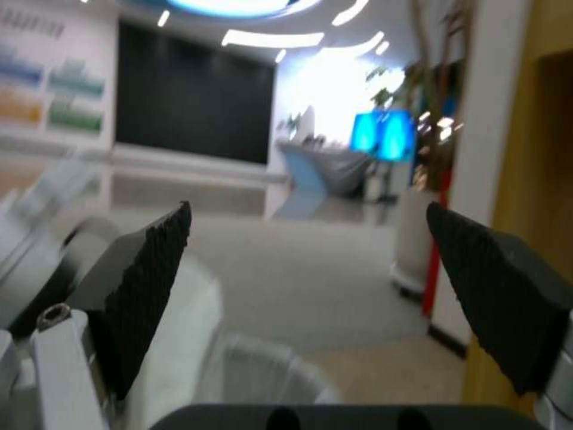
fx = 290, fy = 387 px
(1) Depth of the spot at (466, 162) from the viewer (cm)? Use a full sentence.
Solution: The range from the camera to the spot at (466, 162) is 114.9 cm.
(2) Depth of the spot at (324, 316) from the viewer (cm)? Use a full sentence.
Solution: The range from the camera to the spot at (324, 316) is 129.1 cm.
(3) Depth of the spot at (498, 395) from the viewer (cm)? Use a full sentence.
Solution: The range from the camera to the spot at (498, 395) is 51.0 cm.
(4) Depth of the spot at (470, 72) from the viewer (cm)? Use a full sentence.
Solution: The range from the camera to the spot at (470, 72) is 113.9 cm.
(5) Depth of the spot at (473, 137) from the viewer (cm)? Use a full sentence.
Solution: The range from the camera to the spot at (473, 137) is 112.4 cm.
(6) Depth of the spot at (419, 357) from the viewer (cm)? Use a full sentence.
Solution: The range from the camera to the spot at (419, 357) is 109.2 cm.
